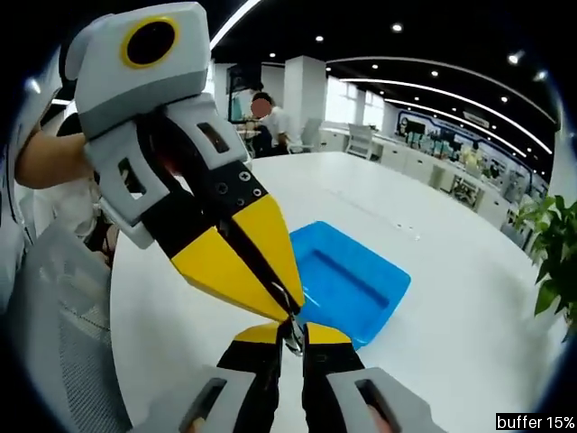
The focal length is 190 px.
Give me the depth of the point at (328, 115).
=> Roughly 431.4 cm from the viewpoint.
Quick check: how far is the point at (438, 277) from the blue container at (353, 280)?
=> The distance is about 18.3 cm.
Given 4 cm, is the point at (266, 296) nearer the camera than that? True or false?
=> false
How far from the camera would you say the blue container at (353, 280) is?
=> I'd estimate 26.4 cm.
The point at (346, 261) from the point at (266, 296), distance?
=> I'd say 22.7 cm.
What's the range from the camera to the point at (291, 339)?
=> It's roughly 8.7 cm from the lens.
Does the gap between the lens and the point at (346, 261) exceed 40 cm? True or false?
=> false
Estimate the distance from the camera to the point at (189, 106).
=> Roughly 7.8 cm from the viewpoint.
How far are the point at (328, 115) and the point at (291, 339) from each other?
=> 530.7 cm
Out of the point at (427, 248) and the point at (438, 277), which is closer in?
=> The point at (438, 277) is nearer the lens.
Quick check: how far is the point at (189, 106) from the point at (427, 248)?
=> Straight line: 45.5 cm.
